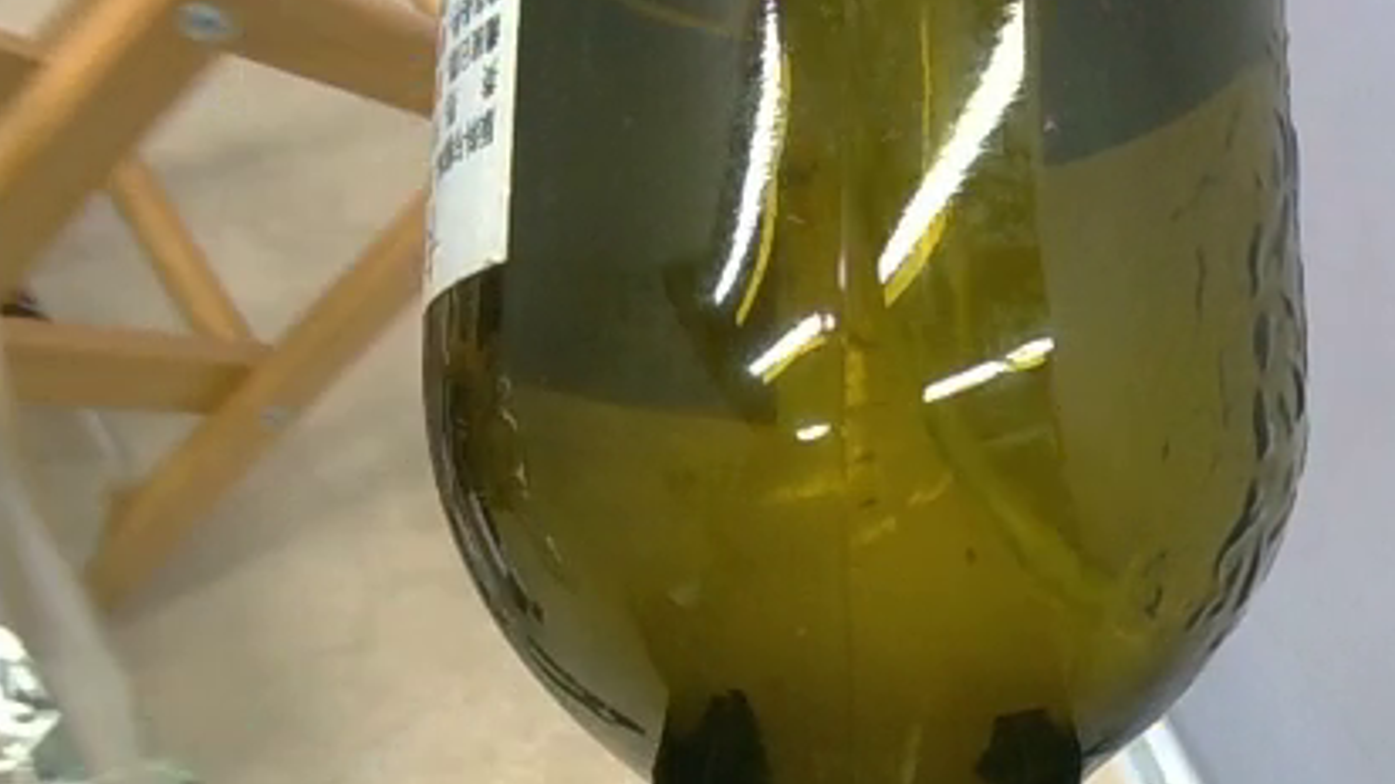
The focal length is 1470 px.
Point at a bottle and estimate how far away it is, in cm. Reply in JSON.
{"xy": [863, 346], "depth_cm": 9.8}
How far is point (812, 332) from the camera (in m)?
0.097
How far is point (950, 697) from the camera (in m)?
0.101
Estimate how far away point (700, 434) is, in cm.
9.8
